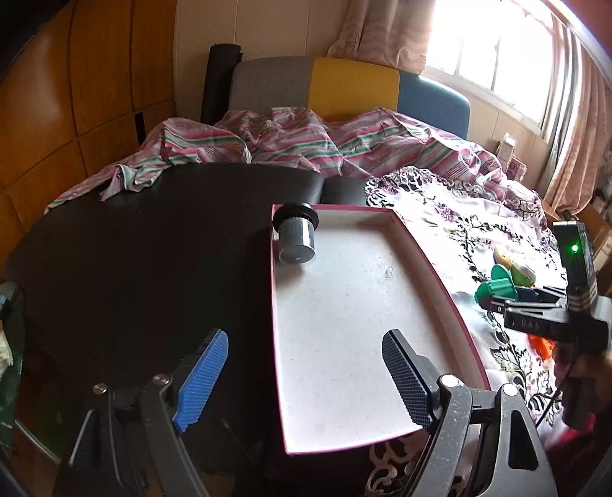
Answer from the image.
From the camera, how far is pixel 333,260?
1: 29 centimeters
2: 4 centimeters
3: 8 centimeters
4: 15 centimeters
1: 29 centimeters
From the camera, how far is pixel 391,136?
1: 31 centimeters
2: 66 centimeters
2: 66 centimeters
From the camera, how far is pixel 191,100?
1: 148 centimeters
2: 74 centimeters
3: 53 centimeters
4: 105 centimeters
4: 105 centimeters
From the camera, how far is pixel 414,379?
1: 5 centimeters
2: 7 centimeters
2: 7 centimeters
